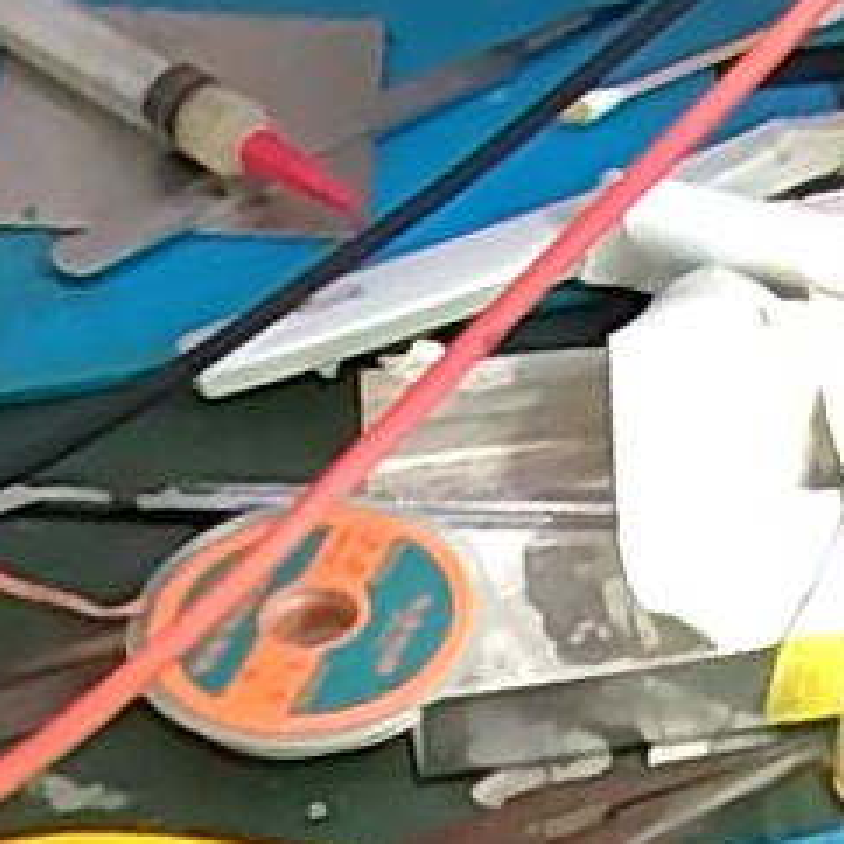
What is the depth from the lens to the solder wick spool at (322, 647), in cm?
26.5
